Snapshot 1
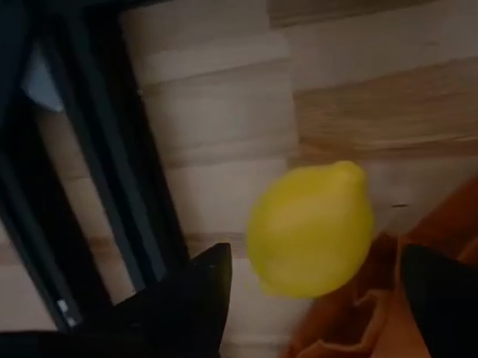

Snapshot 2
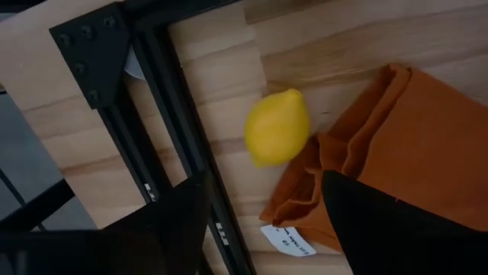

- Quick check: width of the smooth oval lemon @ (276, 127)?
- 4.3cm
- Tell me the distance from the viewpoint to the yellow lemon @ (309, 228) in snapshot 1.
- 11.4cm
